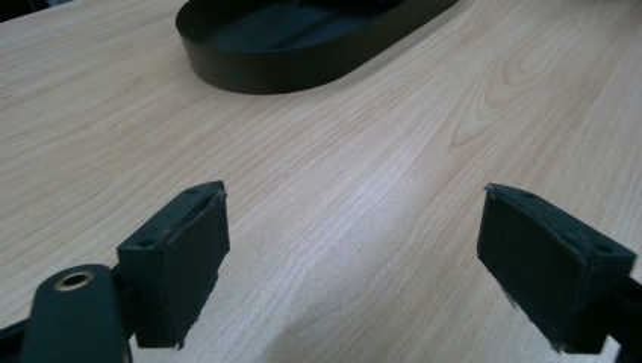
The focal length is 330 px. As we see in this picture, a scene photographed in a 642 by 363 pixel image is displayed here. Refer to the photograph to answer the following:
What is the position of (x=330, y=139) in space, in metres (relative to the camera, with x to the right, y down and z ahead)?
(0.005, -0.024, 0.189)

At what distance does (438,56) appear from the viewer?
0.799 ft

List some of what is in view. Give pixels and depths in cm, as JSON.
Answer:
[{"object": "tray", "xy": [303, 64], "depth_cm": 21.1}]

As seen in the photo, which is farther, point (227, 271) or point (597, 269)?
point (227, 271)

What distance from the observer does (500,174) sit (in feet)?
0.54

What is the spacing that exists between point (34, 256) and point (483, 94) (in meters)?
0.26

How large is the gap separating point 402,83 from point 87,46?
0.28 meters

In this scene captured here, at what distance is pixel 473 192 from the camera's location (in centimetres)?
15.7

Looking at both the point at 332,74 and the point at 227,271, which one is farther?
the point at 332,74

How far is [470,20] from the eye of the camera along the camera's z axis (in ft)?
0.92

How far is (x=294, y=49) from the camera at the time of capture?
0.669 feet

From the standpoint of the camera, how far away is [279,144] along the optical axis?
0.620 feet

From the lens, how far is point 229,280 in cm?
13.5

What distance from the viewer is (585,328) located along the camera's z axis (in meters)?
0.06

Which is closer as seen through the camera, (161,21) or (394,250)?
(394,250)

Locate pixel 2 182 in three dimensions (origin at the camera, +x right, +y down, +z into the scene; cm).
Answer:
(-17.7, 0.0, 18.1)

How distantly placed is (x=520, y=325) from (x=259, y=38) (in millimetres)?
265

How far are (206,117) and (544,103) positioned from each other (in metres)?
0.21
